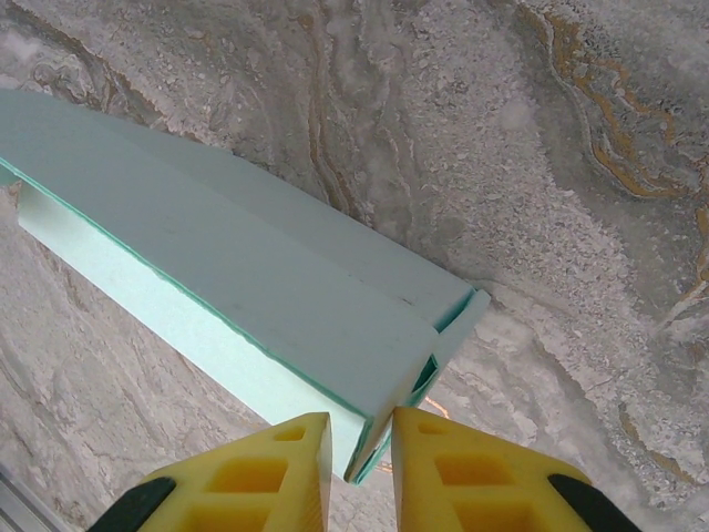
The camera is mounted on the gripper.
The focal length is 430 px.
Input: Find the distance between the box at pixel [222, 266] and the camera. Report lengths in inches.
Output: 4.4
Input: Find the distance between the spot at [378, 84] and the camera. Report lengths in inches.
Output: 8.0
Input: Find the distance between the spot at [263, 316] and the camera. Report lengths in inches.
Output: 4.0
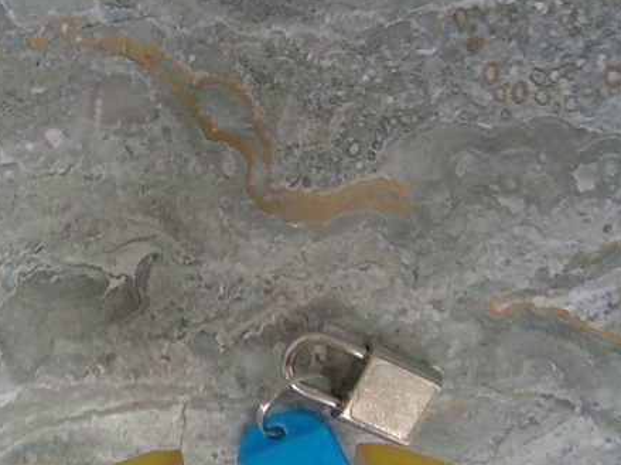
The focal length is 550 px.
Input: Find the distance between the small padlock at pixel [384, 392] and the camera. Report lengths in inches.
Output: 4.7
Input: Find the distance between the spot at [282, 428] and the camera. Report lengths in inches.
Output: 4.6
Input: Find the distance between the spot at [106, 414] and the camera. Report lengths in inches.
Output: 4.3
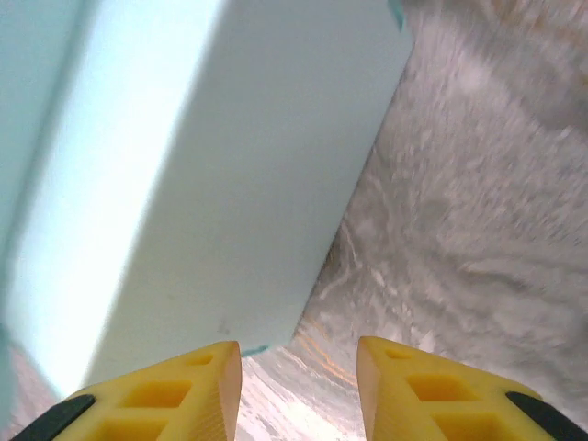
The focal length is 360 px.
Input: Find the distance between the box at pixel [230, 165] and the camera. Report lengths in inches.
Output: 3.8
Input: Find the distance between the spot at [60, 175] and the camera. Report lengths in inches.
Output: 3.7
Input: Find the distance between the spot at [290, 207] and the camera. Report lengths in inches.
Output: 5.0
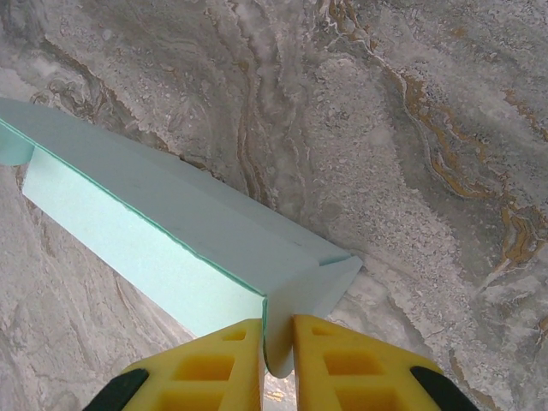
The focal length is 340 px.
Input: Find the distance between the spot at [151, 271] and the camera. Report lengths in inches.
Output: 4.8
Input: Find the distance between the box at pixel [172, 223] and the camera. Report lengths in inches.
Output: 4.0
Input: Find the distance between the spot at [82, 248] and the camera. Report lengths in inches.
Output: 11.2
